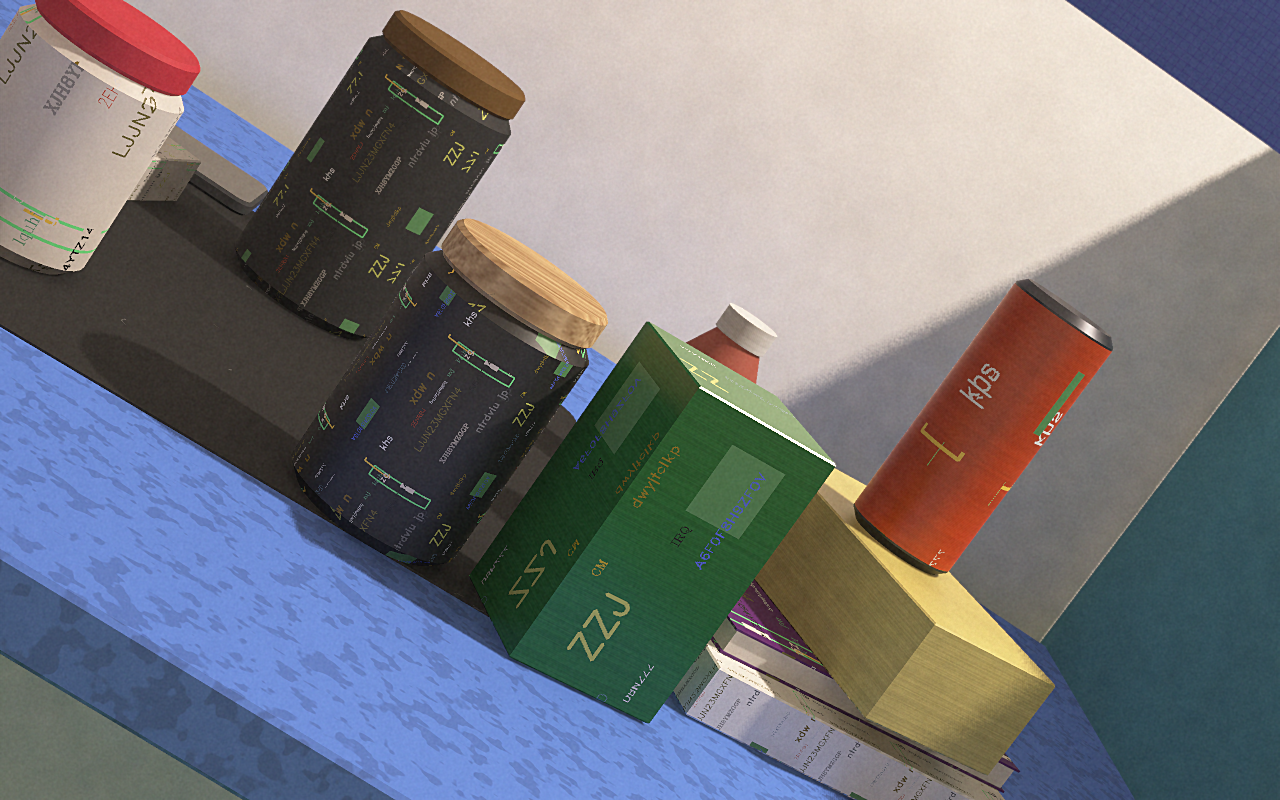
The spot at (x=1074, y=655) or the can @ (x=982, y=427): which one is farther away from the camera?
When the spot at (x=1074, y=655) and the can @ (x=982, y=427) are compared by camera distance, the farther is the spot at (x=1074, y=655).
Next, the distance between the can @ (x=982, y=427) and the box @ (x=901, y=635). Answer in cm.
In the real scene, the can @ (x=982, y=427) and the box @ (x=901, y=635) are separated by 11 cm, point to point.
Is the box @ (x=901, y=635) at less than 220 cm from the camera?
Yes
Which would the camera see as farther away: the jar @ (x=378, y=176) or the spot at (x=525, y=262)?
Seen from the camera, of the jar @ (x=378, y=176) and the spot at (x=525, y=262) the further one is the jar @ (x=378, y=176).
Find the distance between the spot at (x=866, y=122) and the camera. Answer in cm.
Measured from the camera, the spot at (x=866, y=122) is 157 cm away.
